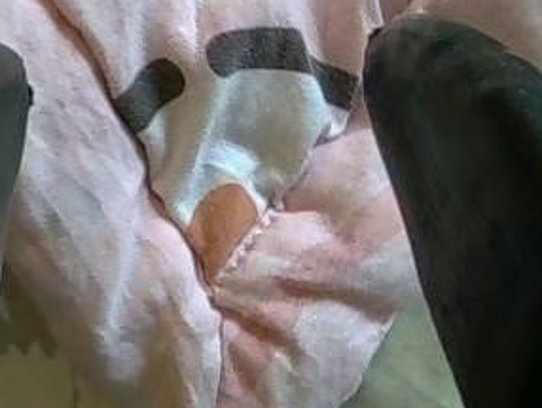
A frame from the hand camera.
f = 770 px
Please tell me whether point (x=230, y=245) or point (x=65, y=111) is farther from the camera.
Point (x=230, y=245)
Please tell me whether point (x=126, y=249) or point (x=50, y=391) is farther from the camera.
Point (x=50, y=391)
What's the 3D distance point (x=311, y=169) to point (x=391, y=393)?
Approx. 0.060 m
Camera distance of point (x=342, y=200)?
Approx. 0.198 m
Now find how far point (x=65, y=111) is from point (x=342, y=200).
Approx. 0.074 m
